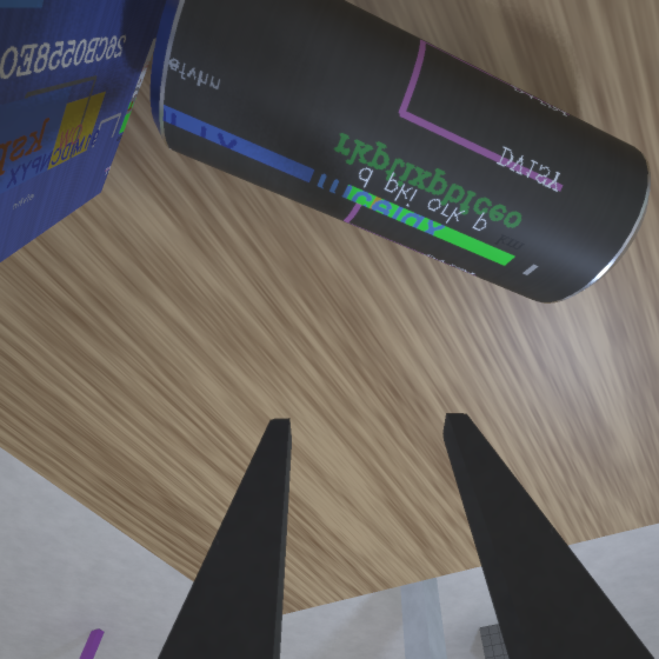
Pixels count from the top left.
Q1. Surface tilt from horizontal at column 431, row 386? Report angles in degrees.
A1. 0°

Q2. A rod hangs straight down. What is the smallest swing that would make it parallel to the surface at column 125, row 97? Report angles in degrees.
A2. 0°

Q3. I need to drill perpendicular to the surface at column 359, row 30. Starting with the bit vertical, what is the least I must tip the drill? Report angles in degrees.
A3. 59°

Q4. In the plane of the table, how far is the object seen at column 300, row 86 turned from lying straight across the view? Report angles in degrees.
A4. 22°

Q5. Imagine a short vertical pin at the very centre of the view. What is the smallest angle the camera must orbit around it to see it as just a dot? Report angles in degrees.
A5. 35°

